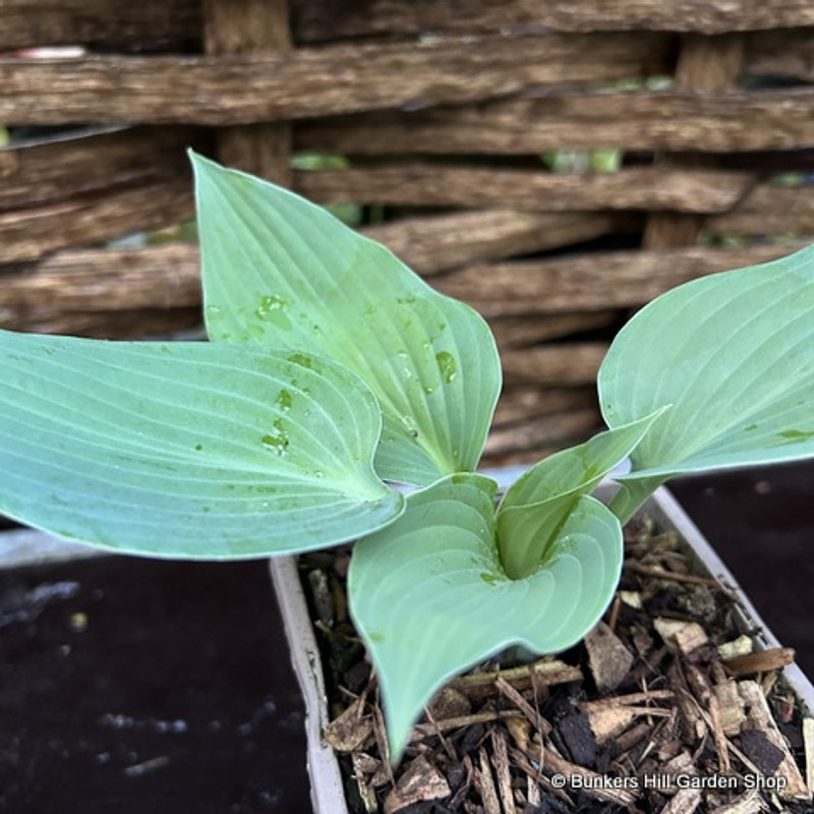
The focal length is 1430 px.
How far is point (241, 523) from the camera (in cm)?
32.6
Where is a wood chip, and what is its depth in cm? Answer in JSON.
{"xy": [775, 738], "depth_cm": 38.5}
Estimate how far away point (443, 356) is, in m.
0.401
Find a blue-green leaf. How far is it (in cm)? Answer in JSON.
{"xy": [349, 317], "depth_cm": 40.4}
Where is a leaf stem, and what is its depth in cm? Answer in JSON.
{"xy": [633, 498], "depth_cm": 38.8}
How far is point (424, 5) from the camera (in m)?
0.524
